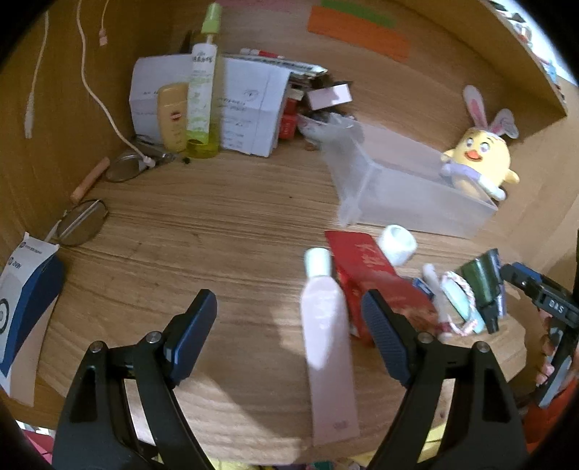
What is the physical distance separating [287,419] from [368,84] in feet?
1.677

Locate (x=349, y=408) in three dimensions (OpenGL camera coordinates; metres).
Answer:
(0.037, -0.106, -0.101)

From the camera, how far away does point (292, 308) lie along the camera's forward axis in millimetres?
158

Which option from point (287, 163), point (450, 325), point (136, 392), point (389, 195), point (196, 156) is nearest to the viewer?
point (136, 392)

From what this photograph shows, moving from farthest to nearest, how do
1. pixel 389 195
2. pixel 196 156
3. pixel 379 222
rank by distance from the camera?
pixel 196 156 → pixel 379 222 → pixel 389 195

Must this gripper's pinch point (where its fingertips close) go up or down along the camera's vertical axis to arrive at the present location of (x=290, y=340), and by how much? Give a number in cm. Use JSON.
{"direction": "down", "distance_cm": 3.8}

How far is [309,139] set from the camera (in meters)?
0.367

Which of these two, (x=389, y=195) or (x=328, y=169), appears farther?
(x=328, y=169)

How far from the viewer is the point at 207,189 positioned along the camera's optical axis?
23.6cm

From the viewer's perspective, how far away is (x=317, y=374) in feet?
0.381

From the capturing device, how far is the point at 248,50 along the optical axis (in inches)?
11.75

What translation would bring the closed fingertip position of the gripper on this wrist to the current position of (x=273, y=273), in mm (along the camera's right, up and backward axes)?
(-13, 3, -46)

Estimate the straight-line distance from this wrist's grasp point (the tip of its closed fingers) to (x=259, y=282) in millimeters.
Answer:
45

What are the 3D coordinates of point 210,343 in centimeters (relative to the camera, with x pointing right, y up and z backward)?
(-5.2, -7.2, -12.7)

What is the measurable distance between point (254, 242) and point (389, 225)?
0.157 m

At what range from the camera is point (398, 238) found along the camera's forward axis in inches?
8.24

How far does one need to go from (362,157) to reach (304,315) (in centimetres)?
14.8

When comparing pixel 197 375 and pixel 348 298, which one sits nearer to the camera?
pixel 197 375

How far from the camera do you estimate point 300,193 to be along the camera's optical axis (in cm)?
26.3

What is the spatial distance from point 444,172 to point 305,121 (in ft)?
0.943

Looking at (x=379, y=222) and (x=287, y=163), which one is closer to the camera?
(x=379, y=222)

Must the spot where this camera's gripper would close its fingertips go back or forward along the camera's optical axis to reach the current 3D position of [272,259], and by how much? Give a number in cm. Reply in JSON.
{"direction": "forward", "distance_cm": 5.6}

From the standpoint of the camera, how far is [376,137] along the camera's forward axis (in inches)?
12.36

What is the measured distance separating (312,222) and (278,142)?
0.197m

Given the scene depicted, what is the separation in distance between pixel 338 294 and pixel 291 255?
0.059 metres

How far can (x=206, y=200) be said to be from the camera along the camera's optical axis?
22.3 cm

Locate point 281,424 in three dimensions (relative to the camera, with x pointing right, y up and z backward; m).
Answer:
(-0.005, -0.114, -0.097)
